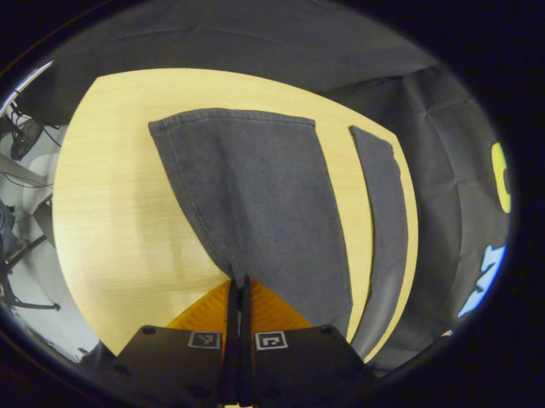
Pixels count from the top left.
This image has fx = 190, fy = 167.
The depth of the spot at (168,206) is 0.15 m.
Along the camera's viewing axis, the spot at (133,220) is 0.13 m out.
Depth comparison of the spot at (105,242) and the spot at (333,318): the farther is the spot at (333,318).
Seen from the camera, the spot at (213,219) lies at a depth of 0.16 m.
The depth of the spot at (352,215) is 0.27 m.
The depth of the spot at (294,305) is 0.18 m.
